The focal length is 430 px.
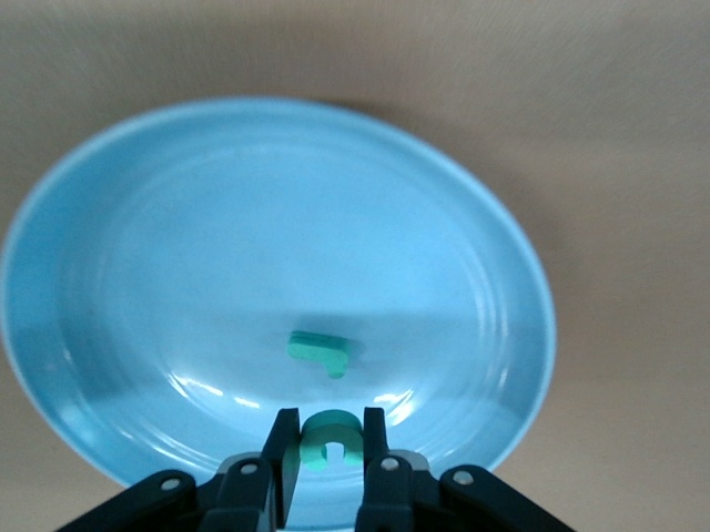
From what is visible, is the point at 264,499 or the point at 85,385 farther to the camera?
the point at 85,385

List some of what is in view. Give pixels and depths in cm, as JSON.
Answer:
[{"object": "blue plate", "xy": [133, 222], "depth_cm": 14.9}]

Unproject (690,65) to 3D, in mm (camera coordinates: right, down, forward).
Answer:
(102, -63, 131)

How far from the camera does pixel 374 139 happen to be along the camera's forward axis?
127 mm

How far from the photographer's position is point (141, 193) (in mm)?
142

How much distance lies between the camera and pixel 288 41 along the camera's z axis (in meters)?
0.129

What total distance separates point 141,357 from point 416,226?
0.127 meters

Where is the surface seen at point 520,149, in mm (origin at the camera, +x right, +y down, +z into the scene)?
(55, -41, 144)

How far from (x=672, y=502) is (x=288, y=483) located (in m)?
0.228

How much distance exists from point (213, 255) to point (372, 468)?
0.303ft

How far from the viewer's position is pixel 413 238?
0.153 meters

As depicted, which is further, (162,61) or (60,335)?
(60,335)

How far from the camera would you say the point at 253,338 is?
0.580 ft

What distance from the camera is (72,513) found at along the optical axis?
24.6cm

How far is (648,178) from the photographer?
14.8 cm

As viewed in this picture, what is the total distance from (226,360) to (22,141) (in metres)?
0.107

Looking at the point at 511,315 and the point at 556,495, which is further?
the point at 556,495

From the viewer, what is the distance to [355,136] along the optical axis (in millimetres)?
128
